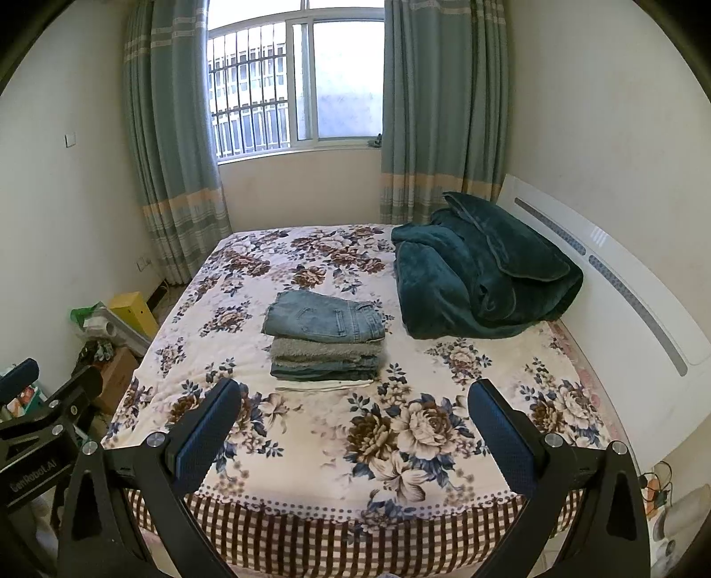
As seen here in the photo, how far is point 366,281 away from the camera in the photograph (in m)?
1.43

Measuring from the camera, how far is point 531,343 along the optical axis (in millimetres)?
1068

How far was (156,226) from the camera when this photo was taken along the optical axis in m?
1.83

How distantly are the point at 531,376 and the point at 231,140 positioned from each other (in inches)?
99.94

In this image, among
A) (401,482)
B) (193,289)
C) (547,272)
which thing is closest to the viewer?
(401,482)

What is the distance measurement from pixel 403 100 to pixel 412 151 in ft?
1.09

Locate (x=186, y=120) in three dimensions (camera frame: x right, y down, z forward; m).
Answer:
(-1.275, -1.397, 1.430)

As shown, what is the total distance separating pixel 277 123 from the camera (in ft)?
5.61

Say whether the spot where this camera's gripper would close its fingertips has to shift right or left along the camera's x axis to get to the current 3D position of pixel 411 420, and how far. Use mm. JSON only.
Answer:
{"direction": "right", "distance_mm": 192}

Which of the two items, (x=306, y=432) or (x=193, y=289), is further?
(x=193, y=289)

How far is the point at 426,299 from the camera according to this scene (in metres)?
1.12

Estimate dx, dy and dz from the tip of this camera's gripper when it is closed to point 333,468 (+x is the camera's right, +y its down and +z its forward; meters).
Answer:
(-0.061, 0.446, 0.563)

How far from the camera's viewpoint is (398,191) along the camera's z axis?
1.65m

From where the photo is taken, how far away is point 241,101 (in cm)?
155.8

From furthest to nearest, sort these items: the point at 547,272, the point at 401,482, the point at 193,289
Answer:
the point at 193,289
the point at 547,272
the point at 401,482

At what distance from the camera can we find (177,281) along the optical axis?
206.2cm

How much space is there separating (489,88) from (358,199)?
1.21 meters

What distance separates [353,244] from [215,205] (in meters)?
1.23

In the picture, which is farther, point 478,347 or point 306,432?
point 478,347

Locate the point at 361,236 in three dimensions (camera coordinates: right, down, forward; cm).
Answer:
(5.6, -44.0, 176.3)

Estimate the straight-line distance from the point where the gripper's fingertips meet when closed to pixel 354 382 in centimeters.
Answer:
85.3

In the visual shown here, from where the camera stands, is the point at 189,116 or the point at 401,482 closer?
the point at 401,482

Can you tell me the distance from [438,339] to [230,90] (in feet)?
7.52

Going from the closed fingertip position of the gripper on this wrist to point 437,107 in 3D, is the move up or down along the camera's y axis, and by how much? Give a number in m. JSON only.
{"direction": "up", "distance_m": 1.159}

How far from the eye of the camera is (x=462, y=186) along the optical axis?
152.2cm

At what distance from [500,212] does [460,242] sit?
293 mm

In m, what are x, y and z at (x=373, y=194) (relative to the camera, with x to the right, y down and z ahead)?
(0.142, -0.779, 1.828)
